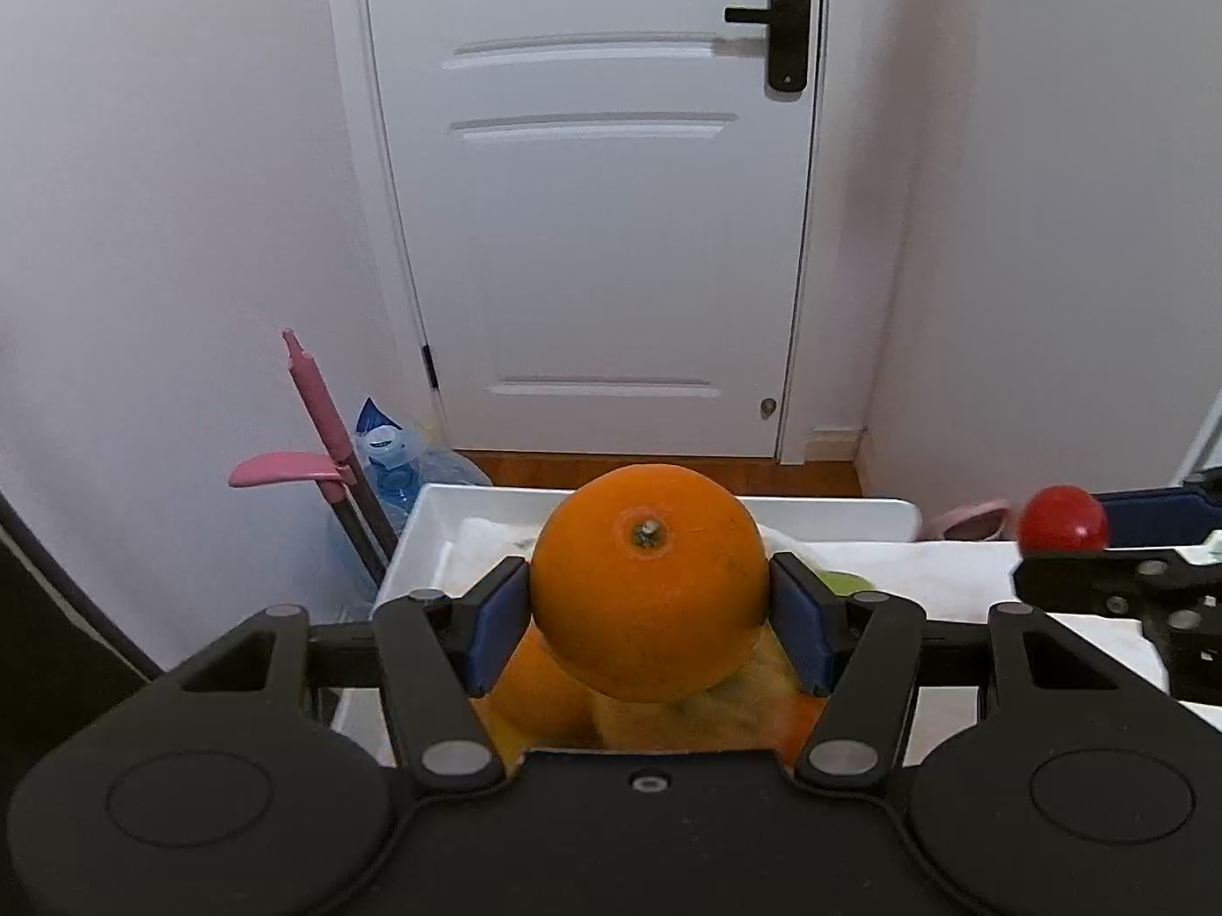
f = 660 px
the orange at (647,583) - width	52 millimetres
camera-nearest of the red fruit at (1062,516) and the orange at (647,583)	The orange
distance the red fruit at (1062,516) to the orange at (647,583)	126 millimetres
